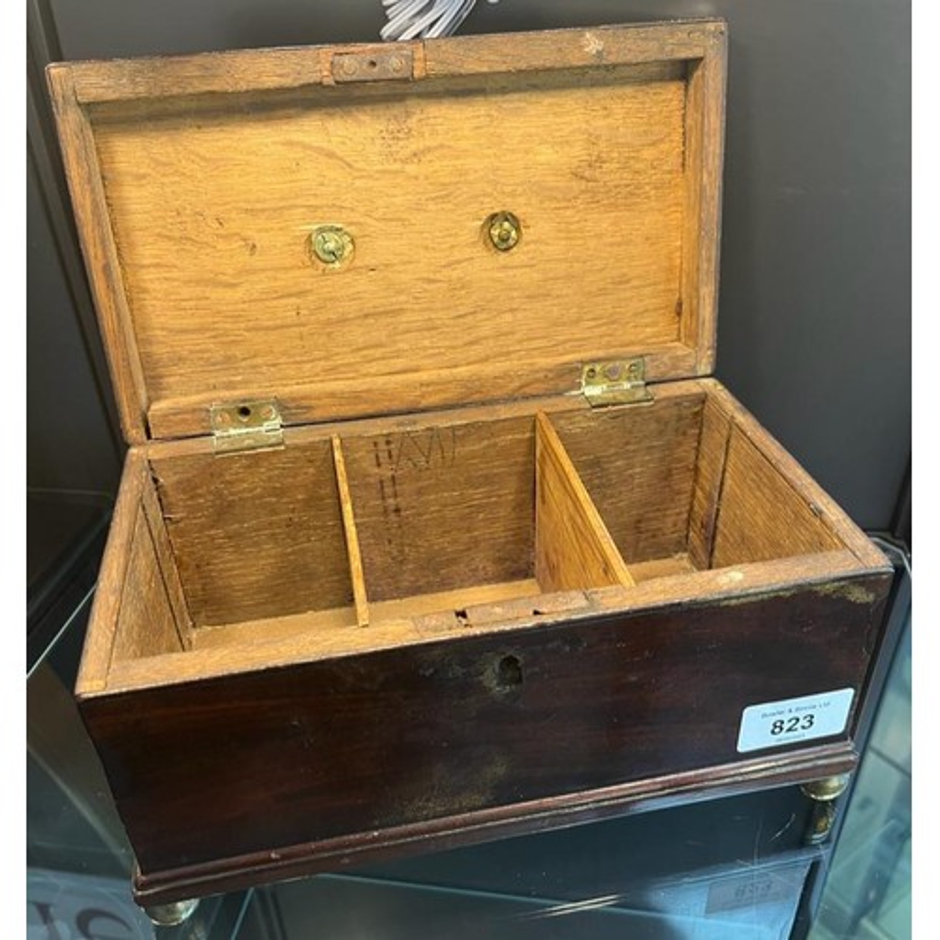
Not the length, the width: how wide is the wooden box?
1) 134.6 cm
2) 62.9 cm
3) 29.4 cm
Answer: 3
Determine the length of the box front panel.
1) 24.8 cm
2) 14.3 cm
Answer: 1
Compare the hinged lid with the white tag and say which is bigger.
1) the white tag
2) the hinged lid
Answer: 2
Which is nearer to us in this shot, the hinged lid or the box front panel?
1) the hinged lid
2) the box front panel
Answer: 2
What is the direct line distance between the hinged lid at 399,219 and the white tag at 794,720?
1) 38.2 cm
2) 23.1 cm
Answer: 2
